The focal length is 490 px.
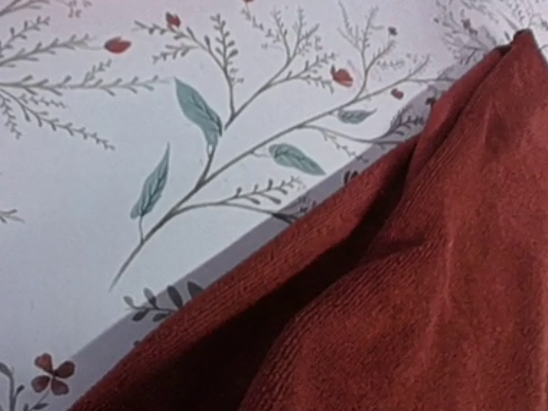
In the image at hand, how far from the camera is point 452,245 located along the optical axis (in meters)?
0.180

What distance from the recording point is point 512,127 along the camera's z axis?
9.27 inches

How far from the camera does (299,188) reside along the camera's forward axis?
0.582 ft

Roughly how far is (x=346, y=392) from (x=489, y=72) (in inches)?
7.88

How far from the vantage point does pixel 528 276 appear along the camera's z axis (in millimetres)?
198

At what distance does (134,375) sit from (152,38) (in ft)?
0.403

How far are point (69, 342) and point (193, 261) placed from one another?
4.5cm

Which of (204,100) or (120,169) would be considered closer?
(120,169)

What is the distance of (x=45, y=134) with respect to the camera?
0.470ft

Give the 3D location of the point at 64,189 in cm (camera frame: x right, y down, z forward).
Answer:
(-6.3, -0.5, 14.0)

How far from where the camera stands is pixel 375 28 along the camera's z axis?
239mm

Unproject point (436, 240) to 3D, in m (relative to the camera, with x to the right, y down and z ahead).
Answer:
(0.058, 0.012, 0.168)

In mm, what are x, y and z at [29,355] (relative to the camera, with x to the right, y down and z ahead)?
(-66, 40, 117)

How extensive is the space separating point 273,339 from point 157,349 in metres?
0.035

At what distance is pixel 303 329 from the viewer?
13.2cm

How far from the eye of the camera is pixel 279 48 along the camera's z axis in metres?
0.202

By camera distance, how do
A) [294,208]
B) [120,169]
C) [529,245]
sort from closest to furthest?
[120,169]
[294,208]
[529,245]

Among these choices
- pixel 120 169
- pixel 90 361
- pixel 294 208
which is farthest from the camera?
pixel 294 208

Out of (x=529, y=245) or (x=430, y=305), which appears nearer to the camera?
(x=430, y=305)

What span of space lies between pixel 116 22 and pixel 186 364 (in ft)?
0.417

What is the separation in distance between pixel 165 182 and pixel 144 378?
0.064m

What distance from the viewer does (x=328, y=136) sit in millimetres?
194

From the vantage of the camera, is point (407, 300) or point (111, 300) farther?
point (407, 300)
